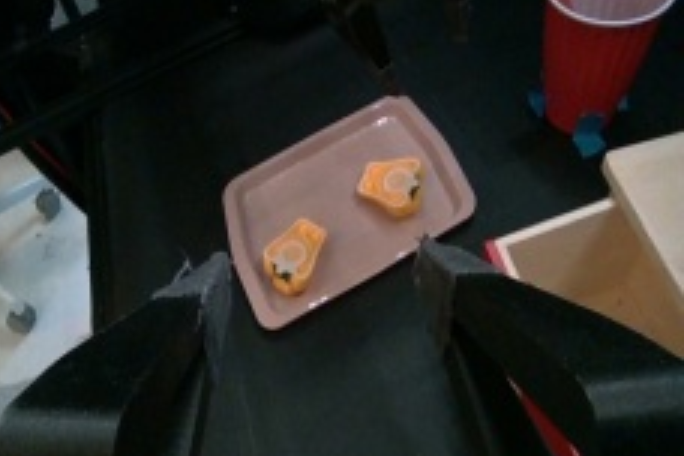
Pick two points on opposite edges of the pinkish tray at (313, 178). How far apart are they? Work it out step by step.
Physical size: about 14.0 cm
Edges: (301, 141), (374, 272)
Size in the image = sqrt((374 - 301)^2 + (272 - 141)^2) = 150 px
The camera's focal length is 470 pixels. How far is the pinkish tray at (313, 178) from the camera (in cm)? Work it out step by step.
Distance = focal length * physical size / size in the image = 470 * 14.0 / 150 = 43.9 cm
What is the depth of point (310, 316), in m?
0.39
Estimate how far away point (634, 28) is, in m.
0.36
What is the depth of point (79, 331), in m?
1.17
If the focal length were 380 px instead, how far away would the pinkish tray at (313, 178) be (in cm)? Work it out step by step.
Distance = focal length * physical size / size in the image = 380 * 14.0 / 150 = 35.5 cm
